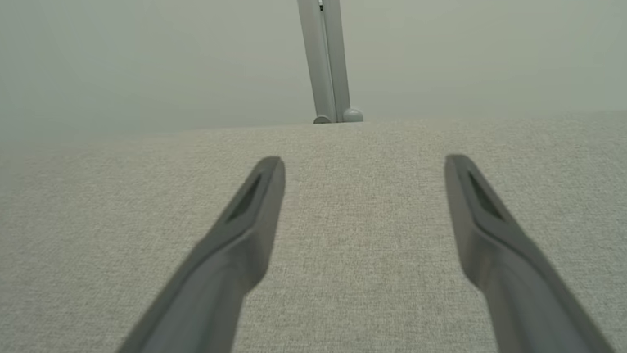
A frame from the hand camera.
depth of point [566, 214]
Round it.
Its depth is about 29 cm.
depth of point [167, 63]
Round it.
Its depth is about 80 cm.
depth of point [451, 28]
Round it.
Its depth is about 67 cm.
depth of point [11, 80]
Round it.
Its depth is about 89 cm.
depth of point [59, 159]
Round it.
Its depth is about 50 cm.
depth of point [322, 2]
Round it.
Its depth is about 69 cm.
